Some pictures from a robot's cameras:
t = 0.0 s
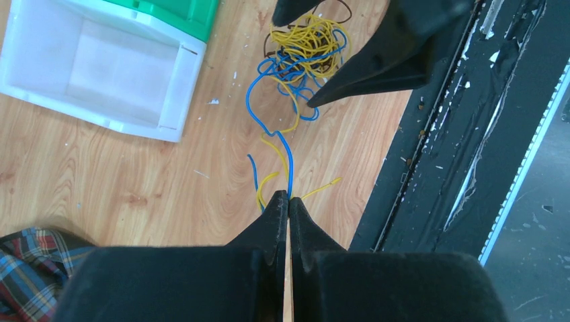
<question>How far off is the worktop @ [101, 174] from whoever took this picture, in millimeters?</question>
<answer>382 mm or so.</answer>
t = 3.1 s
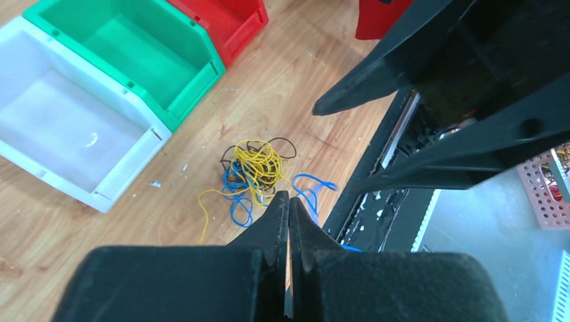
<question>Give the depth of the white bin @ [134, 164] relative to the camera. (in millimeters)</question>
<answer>It's about 336 mm away.</answer>
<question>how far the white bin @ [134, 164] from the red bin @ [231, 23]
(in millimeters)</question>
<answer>Roughly 278 mm.</answer>
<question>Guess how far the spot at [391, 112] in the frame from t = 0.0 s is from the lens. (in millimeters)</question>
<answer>Roughly 356 mm.</answer>
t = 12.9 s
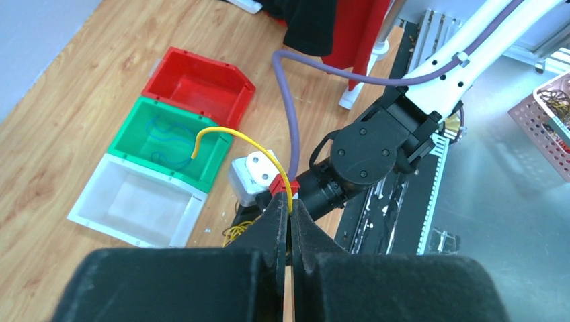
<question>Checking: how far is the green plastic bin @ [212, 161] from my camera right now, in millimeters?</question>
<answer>The depth is 536 mm.</answer>
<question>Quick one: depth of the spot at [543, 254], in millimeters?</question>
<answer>Maybe 561 mm.</answer>
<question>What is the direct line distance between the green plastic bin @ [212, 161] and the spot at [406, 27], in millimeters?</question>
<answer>Close to 598 mm.</answer>
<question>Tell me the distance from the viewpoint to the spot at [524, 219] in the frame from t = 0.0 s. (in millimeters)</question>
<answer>Its depth is about 358 mm.</answer>
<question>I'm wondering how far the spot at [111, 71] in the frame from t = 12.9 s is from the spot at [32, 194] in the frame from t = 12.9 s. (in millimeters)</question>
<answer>My estimate is 293 mm.</answer>
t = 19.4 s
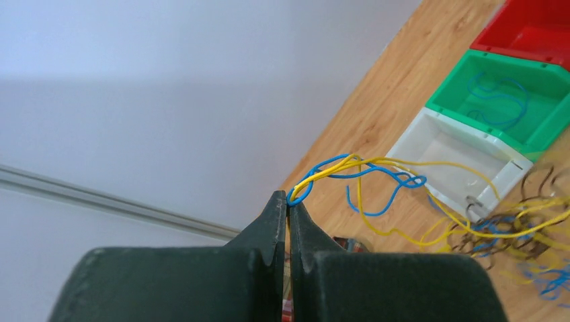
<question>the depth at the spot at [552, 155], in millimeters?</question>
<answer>Close to 427 mm.</answer>
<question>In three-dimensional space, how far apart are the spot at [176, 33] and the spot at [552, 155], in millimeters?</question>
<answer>It's about 665 mm.</answer>
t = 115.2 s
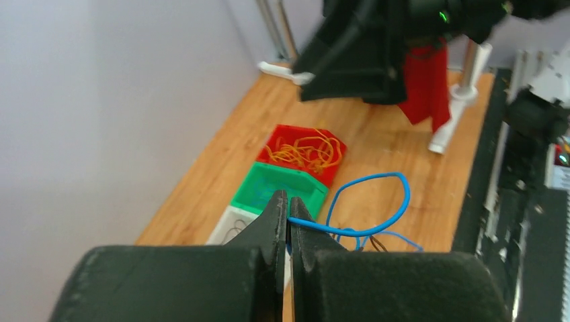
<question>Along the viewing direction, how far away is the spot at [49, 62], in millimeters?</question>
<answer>542 mm or so.</answer>
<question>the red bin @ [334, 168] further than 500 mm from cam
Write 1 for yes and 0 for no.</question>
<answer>1</answer>
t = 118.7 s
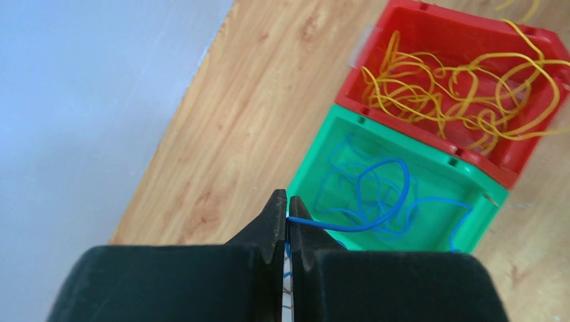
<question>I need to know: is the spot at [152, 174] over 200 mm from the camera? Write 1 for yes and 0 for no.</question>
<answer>1</answer>
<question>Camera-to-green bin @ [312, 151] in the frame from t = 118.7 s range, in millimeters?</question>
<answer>It's roughly 298 mm from the lens.</answer>
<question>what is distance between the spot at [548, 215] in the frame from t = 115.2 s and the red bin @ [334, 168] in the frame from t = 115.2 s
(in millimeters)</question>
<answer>My estimate is 390 mm.</answer>
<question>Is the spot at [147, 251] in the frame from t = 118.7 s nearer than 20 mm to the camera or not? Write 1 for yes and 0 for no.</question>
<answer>0</answer>
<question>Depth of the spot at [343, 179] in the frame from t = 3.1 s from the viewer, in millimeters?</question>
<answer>Close to 474 mm.</answer>
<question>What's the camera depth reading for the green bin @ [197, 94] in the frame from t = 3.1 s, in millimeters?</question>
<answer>That's 385 mm.</answer>
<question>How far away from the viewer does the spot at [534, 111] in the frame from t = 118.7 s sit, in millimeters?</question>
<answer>Roughly 254 mm from the viewpoint.</answer>
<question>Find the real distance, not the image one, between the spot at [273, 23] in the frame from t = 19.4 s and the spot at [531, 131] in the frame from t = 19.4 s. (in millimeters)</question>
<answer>Best guess: 511 mm.</answer>
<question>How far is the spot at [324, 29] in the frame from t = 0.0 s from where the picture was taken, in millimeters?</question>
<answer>Approximately 333 mm.</answer>
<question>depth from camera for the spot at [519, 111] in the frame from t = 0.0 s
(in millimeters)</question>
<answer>Looks like 346 mm.</answer>
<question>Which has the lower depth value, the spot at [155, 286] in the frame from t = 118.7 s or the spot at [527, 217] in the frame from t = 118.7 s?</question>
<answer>That would be the spot at [155, 286] in the frame from t = 118.7 s.</answer>
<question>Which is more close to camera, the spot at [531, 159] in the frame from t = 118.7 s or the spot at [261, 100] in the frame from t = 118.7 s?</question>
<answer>The spot at [531, 159] in the frame from t = 118.7 s is closer.</answer>
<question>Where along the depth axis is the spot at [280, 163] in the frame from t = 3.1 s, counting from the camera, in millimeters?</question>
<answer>The spot at [280, 163] in the frame from t = 3.1 s sits about 394 mm away.</answer>
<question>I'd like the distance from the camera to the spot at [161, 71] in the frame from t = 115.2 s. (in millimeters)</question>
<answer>732 mm or so.</answer>
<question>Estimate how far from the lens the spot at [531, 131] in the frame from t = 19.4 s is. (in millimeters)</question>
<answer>Looks like 455 mm.</answer>
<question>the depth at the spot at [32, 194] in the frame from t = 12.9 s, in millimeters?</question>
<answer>About 541 mm from the camera.</answer>
